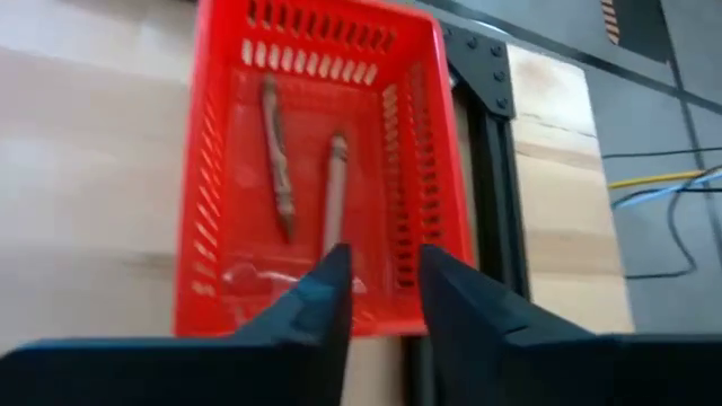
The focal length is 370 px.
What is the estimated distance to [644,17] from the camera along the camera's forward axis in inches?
81.47

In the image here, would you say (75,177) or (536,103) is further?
(536,103)

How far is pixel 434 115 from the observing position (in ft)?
0.611

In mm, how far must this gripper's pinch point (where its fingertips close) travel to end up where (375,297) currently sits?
94

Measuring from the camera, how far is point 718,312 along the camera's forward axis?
5.082 ft

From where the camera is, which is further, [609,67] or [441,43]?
[609,67]

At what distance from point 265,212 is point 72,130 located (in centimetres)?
9.6

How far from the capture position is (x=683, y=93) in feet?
6.506

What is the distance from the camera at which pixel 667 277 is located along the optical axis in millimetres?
1507

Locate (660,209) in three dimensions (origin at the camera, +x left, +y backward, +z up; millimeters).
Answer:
(-1338, -1609, -29)

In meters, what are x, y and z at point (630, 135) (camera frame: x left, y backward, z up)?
(-1.282, -1.716, 0.316)

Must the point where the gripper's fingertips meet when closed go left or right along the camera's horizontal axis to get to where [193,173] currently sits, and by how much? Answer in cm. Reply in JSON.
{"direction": "left", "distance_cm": 6.8}

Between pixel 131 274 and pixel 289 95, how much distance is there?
4.79 inches

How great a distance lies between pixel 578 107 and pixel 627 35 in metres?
2.241

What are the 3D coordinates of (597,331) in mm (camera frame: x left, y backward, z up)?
(-161, -245, -87)

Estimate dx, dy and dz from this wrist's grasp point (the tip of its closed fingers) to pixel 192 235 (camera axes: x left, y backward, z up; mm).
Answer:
(65, -9, 8)

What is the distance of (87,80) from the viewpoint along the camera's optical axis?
177mm

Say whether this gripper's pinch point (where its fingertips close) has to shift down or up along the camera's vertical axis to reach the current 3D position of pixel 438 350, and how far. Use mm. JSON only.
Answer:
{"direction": "down", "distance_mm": 18}

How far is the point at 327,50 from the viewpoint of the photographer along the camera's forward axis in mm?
201

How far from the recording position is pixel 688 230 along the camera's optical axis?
64.49 inches

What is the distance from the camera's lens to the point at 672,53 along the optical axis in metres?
2.064

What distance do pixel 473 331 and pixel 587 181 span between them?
0.873ft

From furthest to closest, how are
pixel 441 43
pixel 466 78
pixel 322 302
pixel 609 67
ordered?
pixel 609 67 → pixel 466 78 → pixel 441 43 → pixel 322 302

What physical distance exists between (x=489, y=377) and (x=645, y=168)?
209.5 cm

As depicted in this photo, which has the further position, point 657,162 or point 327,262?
point 657,162

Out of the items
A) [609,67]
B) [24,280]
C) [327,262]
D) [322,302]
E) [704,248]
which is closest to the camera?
[322,302]

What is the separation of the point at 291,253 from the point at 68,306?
96 mm
